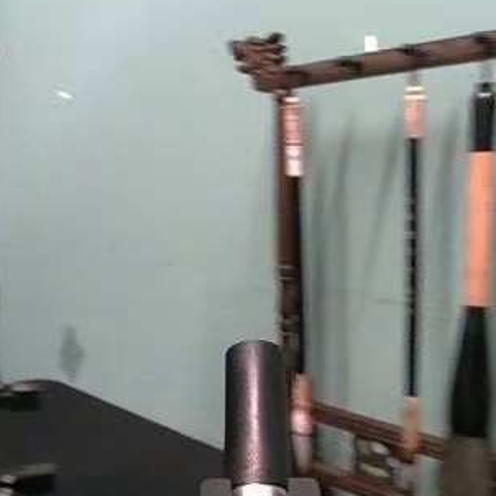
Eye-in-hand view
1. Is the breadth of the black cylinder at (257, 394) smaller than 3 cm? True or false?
True
